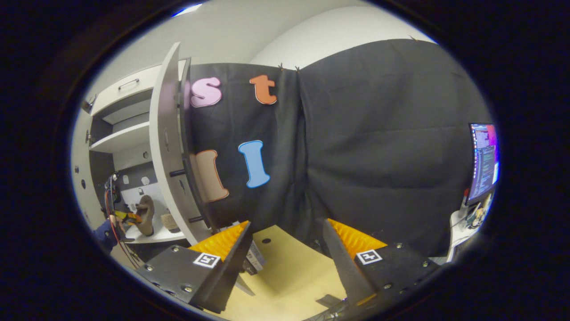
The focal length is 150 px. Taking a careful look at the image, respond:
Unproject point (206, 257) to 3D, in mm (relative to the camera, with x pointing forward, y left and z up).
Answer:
(64, 52, -69)

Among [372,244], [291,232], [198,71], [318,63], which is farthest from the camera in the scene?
[291,232]

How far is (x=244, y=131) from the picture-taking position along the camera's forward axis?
85.7 centimetres

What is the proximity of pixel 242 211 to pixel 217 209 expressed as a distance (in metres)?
0.188

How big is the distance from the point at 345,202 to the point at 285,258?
516mm

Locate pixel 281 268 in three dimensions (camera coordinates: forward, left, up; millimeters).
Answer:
(548, 25, -602)

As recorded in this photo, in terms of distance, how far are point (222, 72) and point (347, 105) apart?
0.870 metres

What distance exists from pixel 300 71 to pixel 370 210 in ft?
4.421

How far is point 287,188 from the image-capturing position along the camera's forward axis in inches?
40.03

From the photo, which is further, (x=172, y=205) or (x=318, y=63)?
(x=318, y=63)

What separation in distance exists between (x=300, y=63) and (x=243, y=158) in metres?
1.214

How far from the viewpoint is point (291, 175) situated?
1.002 m

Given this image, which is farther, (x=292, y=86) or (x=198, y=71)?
(x=292, y=86)

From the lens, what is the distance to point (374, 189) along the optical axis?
0.657 meters

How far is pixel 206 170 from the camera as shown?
715 millimetres

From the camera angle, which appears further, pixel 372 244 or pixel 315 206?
pixel 315 206

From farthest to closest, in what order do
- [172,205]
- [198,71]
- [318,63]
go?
[318,63] > [198,71] > [172,205]

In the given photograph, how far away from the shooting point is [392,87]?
470 millimetres

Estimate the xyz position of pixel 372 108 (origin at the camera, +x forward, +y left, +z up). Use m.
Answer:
(0.595, -0.447, 0.322)

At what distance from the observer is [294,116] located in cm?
99.2

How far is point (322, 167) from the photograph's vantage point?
0.925 metres

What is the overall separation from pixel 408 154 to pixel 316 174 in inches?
24.44

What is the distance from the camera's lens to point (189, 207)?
24.5 cm
